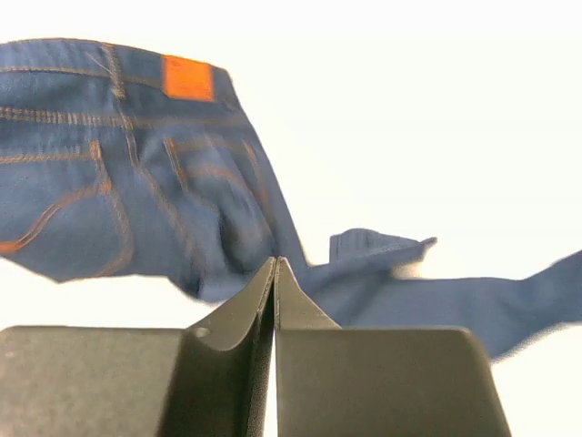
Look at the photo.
<question>How far is the spot at pixel [550, 22] located from the spot at pixel [145, 143]?
[A] 11.8 in
[B] 3.7 in
[C] 21.1 in
[D] 6.6 in</question>
<answer>[C]</answer>
<question>Would you say the spot at pixel [550, 22] is behind the spot at pixel [328, 138], depth-wise, from the camera's view?
[A] Yes
[B] No</question>
<answer>[B]</answer>
<question>How far is the spot at pixel [529, 115] from me, looking through this camera?
[A] 3.9 in
[B] 8.4 in
[C] 18.0 in
[D] 1.8 in</question>
<answer>[C]</answer>
<question>How far is it from the spot at pixel [352, 306] over to the spot at pixel [398, 249]?
[A] 7.1 in
[B] 4.0 in</question>
<answer>[B]</answer>
<question>Which sits closer to the camera, the spot at pixel [338, 212] or the spot at pixel [352, 306], in this frame?
[A] the spot at pixel [352, 306]
[B] the spot at pixel [338, 212]</question>
<answer>[A]</answer>
<question>the depth at the spot at pixel [398, 249]?
[A] 32.5 in
[B] 10.6 in
[C] 57.0 in
[D] 18.5 in</question>
<answer>[D]</answer>
<question>Report the point-to-point distance between the spot at pixel [338, 212] and the spot at pixel [328, 138].
[A] 1.2 in
[B] 0.6 in
[C] 2.4 in
[D] 5.0 in</question>
<answer>[D]</answer>
<question>Compute the depth of the spot at pixel [145, 143] in camera coordinates.
[A] 9.5 in
[B] 4.7 in
[C] 39.8 in
[D] 19.5 in</question>
<answer>[D]</answer>
